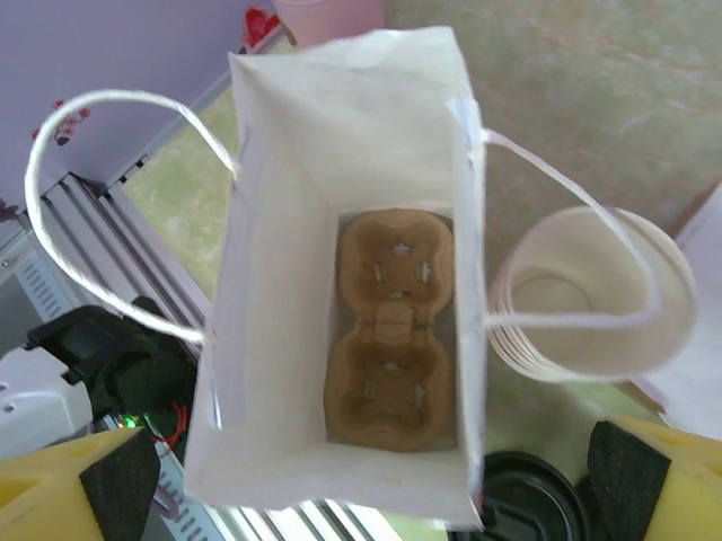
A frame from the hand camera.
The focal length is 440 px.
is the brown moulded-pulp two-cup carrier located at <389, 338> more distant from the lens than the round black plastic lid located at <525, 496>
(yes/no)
Yes
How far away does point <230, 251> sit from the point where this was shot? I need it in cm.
Roughly 20.5 cm
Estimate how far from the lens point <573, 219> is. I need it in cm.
Roughly 22.2 cm
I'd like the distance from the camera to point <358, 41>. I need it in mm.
Roughly 212 mm
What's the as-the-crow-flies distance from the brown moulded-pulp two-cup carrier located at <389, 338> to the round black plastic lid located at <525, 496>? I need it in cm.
Roughly 16.4 cm
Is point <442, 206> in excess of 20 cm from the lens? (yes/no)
Yes
